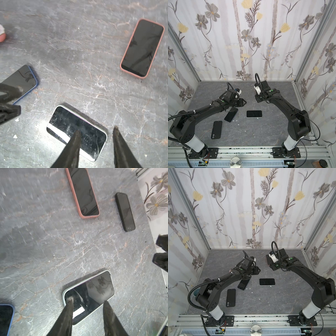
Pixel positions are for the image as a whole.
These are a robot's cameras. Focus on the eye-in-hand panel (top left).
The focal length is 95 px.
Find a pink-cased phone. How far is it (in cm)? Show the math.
Position in the image: (141, 48)
Edge pixels: (131, 74), (153, 21)
Apparent size = sqrt((153 - 131)^2 + (74 - 21)^2) = 57 px
Real size: about 15.2 cm
Distance from the camera = focal length * real size / apparent size = 95 * 15.2 / 57 = 25.3 cm
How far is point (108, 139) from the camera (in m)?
0.242
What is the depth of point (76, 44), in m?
0.280
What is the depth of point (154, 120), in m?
0.239
